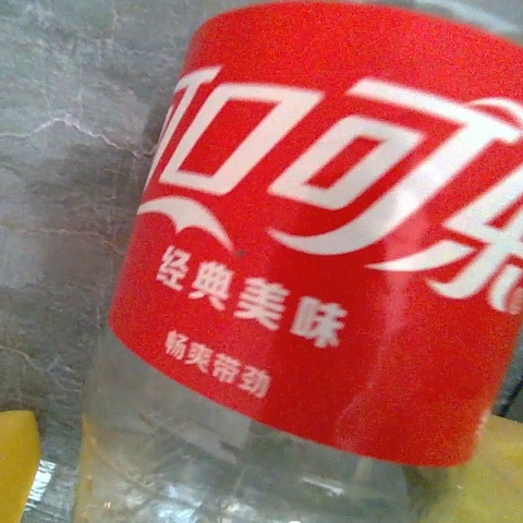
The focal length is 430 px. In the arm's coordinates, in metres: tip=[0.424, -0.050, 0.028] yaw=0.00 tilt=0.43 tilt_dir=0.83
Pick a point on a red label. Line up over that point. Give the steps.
Red label: pixel (337, 230)
Where the gripper would land: (200, 393)
Offset right in the picture ≈ 0.004 m
Offset up in the picture ≈ 0.044 m
Picture right, in the arm's axes = (cos(yaw), sin(yaw)) = (cos(0.00), sin(0.00)) = (1.000, 0.000)
Picture up, in the arm's axes = (-sin(yaw), cos(yaw)) = (0.000, 1.000)
Move = offset right × picture right + offset up × picture up = 0.004 × (1.000, 0.000) + 0.044 × (0.000, 1.000) = (0.004, 0.044) m
Target = tip + move = (0.424, -0.050) + (0.004, 0.044) = (0.428, -0.006) m
Distance to move = √(0.004² + 0.044²) = 0.044 m
Lined up to begin with (within 0.02 m)? 0.044 ≥ 0.02, so no
